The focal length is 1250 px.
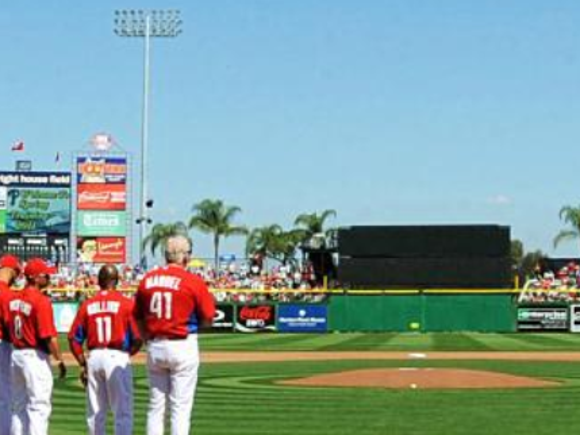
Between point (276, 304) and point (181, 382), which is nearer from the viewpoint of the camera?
point (181, 382)

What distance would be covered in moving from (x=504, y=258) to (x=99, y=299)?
44.0 metres

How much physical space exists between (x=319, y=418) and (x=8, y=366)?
6.12 m

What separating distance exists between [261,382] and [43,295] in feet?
42.9

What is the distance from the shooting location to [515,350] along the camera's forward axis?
3834 centimetres

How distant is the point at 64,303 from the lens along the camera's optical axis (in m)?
53.6

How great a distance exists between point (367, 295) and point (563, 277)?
27.1 m

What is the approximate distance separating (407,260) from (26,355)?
43.3 m

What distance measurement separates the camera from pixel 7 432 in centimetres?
1257

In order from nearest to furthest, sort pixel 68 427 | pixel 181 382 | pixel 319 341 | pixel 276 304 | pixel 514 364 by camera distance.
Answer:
pixel 181 382
pixel 68 427
pixel 514 364
pixel 319 341
pixel 276 304

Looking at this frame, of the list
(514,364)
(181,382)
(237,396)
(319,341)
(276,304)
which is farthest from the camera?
(276,304)

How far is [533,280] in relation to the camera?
75.2 meters

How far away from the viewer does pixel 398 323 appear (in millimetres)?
54018

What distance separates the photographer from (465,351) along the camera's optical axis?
37.5 m

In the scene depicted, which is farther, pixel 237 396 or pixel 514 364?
pixel 514 364

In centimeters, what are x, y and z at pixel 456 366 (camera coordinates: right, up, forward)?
(387, -348, 2878)

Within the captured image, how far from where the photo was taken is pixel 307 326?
54.4 m

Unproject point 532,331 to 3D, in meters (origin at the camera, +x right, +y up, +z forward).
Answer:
(10.35, -4.89, 52.70)

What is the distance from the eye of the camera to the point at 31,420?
39.3ft

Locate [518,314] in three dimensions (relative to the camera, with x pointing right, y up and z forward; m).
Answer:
(9.92, -4.20, 53.57)

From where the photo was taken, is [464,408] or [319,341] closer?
[464,408]

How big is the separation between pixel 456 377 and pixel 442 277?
29.7 m

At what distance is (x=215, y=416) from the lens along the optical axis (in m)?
17.9
